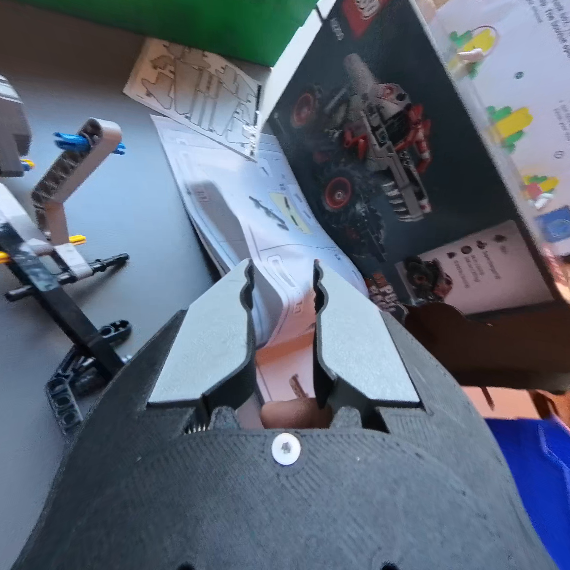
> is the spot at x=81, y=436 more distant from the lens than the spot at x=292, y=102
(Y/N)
N
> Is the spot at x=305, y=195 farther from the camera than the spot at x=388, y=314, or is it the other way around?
For the spot at x=305, y=195 versus the spot at x=388, y=314, the deeper object is the spot at x=305, y=195.
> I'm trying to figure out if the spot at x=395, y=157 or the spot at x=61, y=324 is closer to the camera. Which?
Comparing the spot at x=395, y=157 with the spot at x=61, y=324, the nearer to the camera is the spot at x=61, y=324.
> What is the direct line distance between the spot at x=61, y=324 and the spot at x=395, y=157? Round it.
As the crow flies, the spot at x=61, y=324 to the spot at x=395, y=157 is 23 centimeters.
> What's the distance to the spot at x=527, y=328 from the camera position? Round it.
The photo places the spot at x=527, y=328 at a depth of 18 centimeters.
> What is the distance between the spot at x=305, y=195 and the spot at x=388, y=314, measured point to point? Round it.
As the crow flies, the spot at x=305, y=195 to the spot at x=388, y=314 is 20 centimeters.
